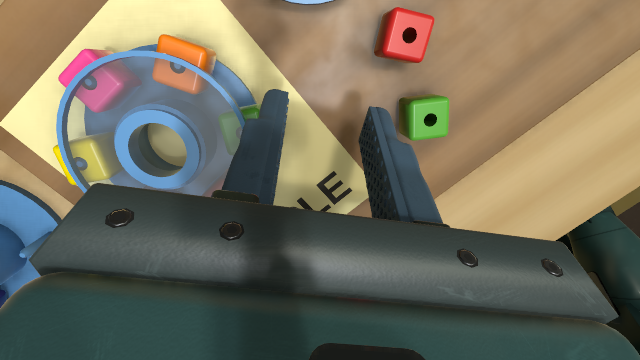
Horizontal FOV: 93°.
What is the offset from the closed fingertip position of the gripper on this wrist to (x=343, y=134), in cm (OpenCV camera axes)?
(1.3, 0.1, 5.2)

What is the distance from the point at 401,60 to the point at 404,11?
0.99 inches

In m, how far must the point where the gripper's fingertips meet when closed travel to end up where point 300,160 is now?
0.061

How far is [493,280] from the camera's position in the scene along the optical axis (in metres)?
0.063

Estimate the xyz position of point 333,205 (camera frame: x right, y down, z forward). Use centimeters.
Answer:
(1.0, 1.8, 21.9)

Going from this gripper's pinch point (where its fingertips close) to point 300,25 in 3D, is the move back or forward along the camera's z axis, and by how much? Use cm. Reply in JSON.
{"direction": "forward", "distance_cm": 2.7}

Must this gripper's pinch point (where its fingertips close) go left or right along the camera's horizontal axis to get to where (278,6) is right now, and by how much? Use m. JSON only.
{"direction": "left", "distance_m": 0.026}

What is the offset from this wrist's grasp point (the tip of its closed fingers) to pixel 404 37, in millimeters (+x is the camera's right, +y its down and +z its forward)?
(47, -53, 30)

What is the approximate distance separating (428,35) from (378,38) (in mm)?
28

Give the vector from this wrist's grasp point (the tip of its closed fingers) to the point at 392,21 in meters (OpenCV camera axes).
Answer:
(0.035, -0.051, 0.008)

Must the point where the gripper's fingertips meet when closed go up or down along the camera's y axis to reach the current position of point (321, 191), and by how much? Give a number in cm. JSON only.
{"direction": "down", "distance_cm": 3.9}

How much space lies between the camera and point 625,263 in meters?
0.529

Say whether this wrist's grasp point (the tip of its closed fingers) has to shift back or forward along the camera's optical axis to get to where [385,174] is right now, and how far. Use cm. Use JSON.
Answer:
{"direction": "back", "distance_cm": 4.2}

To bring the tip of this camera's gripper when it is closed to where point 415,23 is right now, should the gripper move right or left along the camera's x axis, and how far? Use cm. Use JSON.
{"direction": "right", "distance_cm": 4.7}

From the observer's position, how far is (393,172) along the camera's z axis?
0.354 feet

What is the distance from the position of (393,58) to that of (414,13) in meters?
0.024

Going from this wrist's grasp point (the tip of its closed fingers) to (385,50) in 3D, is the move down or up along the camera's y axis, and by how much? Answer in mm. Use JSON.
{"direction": "up", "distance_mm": 38}

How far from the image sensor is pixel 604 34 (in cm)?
19.0

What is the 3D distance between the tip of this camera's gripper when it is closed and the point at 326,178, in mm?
68

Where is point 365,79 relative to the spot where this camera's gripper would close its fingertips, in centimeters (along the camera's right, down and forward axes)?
(2.6, -3.2, 4.0)
